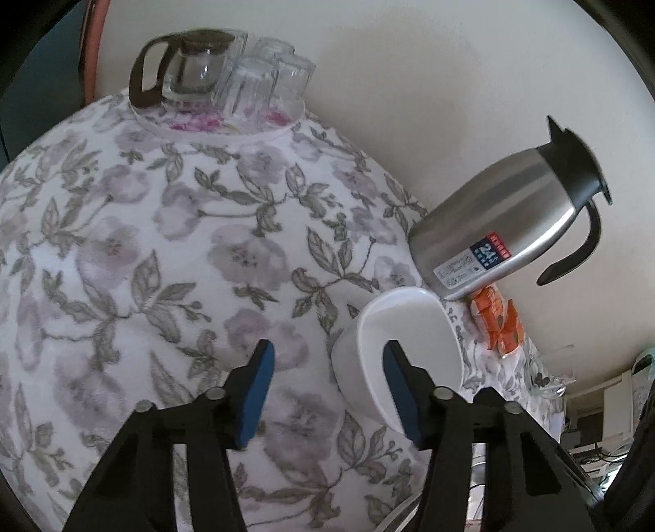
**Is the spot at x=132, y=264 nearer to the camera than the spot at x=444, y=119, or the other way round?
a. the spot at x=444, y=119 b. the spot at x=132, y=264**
b

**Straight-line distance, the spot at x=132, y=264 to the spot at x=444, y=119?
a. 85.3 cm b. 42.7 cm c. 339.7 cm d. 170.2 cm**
b

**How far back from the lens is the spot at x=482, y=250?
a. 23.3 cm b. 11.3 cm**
a

